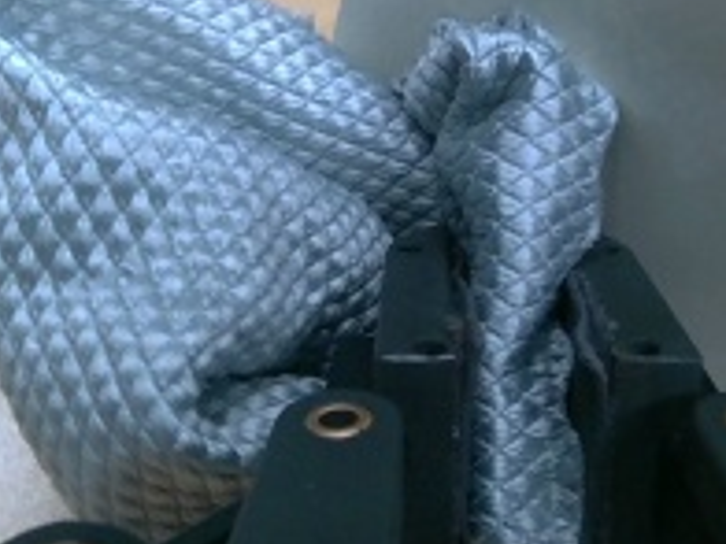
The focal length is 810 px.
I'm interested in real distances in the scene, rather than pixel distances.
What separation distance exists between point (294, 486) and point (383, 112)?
6.5 cm

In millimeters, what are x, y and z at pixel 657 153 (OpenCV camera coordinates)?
(40, -16, 107)

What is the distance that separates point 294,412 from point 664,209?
62mm

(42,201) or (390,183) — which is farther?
(390,183)

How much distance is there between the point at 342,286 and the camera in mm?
106

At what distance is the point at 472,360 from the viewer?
92mm

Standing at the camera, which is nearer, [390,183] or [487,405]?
[487,405]

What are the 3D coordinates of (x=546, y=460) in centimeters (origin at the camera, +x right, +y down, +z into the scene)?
(2.0, 2.0, 8.7)

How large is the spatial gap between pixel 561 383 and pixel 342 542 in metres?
0.041

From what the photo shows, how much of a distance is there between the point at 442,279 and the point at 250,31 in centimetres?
4.3

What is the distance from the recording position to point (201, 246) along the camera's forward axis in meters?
0.094

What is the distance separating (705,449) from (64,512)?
0.326 feet

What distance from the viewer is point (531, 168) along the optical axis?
0.098 m

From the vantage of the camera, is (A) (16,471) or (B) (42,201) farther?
(A) (16,471)

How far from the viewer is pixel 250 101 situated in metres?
0.108

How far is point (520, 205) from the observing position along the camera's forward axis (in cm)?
9.6

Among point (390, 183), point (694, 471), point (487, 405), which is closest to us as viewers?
point (694, 471)

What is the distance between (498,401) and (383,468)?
27 millimetres

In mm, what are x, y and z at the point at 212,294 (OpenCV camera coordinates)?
(-17, 2, 93)

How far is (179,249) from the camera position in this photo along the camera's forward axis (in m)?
0.093

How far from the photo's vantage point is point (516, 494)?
3.33 inches

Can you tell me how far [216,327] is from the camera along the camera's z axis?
92 millimetres

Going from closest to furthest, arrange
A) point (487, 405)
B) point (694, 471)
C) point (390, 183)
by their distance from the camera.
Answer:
point (694, 471)
point (487, 405)
point (390, 183)
